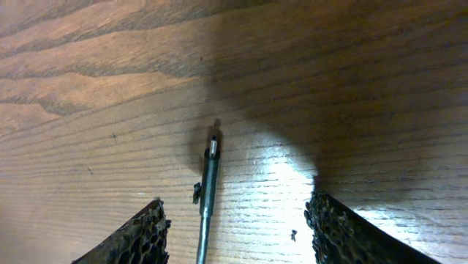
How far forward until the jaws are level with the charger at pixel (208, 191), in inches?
0.6
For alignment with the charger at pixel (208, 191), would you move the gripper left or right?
left
